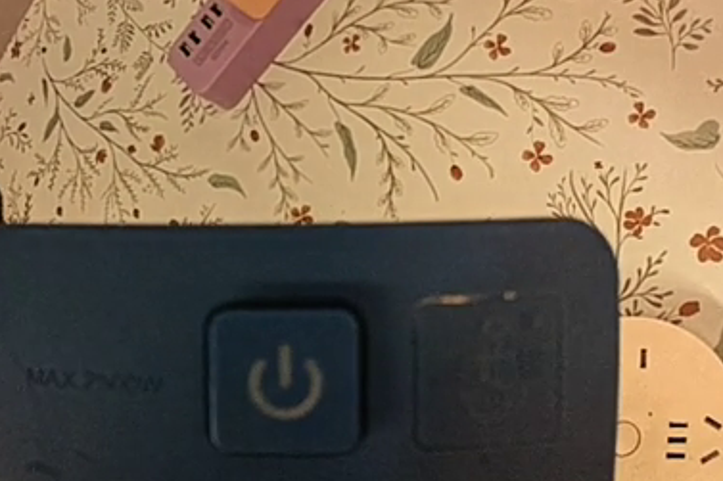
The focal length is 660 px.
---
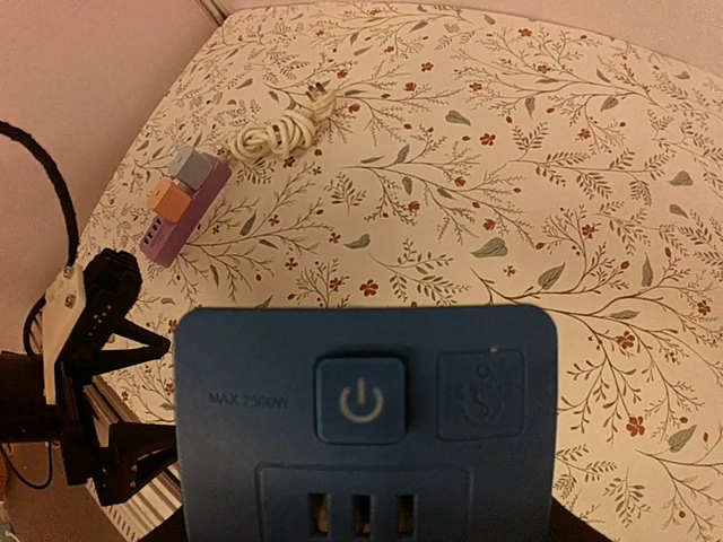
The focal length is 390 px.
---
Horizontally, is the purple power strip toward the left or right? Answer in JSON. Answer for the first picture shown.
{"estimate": "left"}
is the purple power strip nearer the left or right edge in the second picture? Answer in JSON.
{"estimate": "left"}
